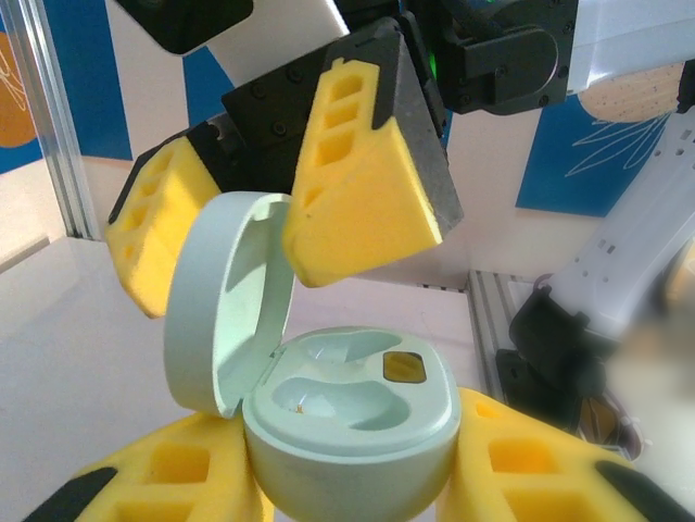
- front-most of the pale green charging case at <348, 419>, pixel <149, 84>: The pale green charging case at <348, 419>.
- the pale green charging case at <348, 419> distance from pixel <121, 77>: 76.6 cm.
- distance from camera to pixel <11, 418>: 42.6 cm.
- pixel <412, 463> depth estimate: 7.0 cm.
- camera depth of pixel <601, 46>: 23.8 cm.
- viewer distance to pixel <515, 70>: 21.0 cm.
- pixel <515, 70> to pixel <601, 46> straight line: 7.1 cm.
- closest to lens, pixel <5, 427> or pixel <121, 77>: Pixel <5, 427>.
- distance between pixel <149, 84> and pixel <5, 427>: 51.4 cm.
